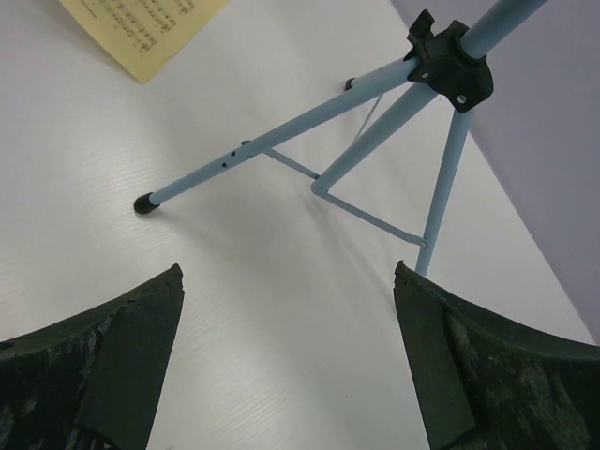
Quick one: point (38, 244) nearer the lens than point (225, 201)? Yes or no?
Yes

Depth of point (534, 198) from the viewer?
I'd estimate 0.594 metres.

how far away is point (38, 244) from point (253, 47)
Best guess: 0.365 metres.

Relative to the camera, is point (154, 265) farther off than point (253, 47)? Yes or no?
No

